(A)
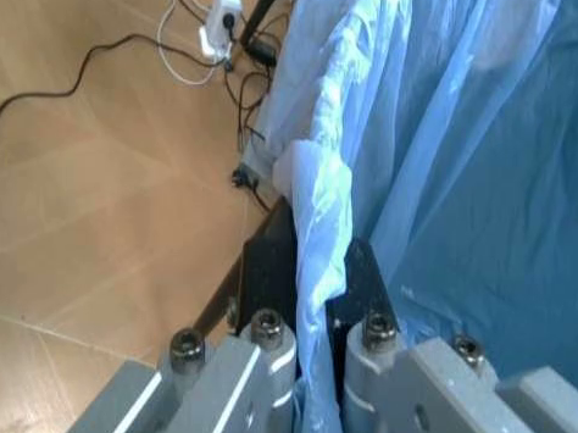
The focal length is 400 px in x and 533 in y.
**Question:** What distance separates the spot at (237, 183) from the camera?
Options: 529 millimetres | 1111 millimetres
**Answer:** 1111 millimetres

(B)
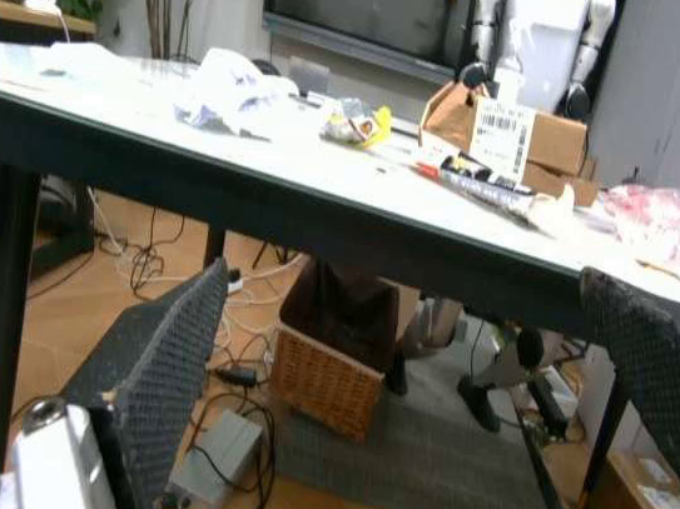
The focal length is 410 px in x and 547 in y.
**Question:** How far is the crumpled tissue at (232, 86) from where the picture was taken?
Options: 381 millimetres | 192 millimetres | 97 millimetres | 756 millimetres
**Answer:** 381 millimetres

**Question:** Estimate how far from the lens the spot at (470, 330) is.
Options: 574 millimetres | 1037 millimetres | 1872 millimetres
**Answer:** 1872 millimetres

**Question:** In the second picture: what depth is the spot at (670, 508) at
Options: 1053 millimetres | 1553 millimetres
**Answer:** 1053 millimetres

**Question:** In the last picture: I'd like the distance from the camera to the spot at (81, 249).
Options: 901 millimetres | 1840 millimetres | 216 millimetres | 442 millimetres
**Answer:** 1840 millimetres

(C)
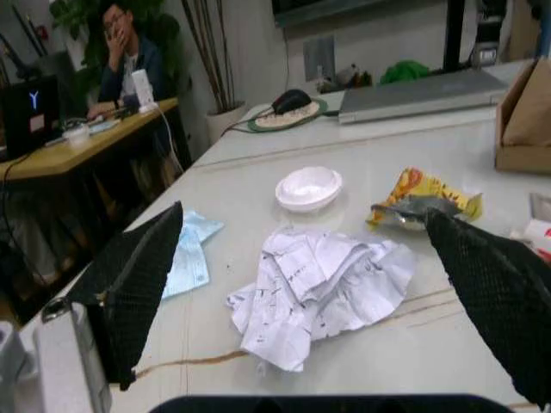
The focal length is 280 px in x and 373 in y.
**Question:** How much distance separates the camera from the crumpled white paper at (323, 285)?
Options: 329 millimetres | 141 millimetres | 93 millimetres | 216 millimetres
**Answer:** 216 millimetres

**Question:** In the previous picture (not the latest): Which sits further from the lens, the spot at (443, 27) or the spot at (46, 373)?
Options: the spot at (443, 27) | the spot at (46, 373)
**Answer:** the spot at (443, 27)

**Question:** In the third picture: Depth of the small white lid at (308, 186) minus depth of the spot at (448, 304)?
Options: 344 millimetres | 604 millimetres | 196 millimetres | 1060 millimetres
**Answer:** 196 millimetres

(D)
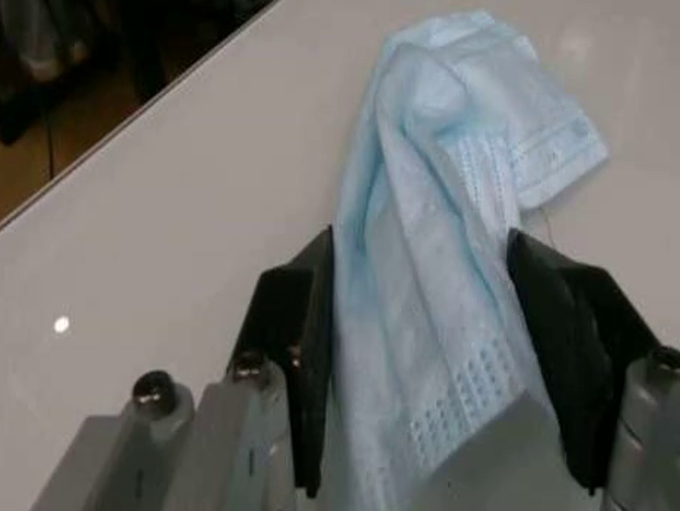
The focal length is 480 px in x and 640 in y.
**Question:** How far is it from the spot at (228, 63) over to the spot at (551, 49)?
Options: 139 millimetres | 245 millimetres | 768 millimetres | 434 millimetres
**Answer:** 139 millimetres

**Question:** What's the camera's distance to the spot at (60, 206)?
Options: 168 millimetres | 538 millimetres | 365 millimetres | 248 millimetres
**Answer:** 168 millimetres

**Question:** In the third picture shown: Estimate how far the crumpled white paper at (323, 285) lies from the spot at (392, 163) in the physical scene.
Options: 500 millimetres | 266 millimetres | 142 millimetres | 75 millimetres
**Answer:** 266 millimetres

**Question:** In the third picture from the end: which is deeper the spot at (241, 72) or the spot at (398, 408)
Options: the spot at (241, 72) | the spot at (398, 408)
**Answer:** the spot at (398, 408)

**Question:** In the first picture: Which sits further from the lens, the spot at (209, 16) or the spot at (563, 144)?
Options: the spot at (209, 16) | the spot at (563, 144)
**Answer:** the spot at (209, 16)

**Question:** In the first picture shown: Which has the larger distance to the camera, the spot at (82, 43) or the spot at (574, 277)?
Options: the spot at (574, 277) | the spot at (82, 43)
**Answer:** the spot at (82, 43)

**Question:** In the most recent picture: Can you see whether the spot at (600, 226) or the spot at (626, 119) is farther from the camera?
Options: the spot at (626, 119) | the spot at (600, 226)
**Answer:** the spot at (626, 119)

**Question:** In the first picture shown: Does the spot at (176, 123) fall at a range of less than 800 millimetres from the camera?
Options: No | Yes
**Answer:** No

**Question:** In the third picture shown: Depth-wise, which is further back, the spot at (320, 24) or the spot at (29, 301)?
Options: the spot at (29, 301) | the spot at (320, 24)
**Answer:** the spot at (320, 24)

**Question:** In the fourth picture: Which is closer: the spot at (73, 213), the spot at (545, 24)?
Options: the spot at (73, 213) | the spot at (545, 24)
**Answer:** the spot at (73, 213)

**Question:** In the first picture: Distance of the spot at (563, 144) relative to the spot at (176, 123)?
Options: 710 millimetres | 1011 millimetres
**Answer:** 1011 millimetres

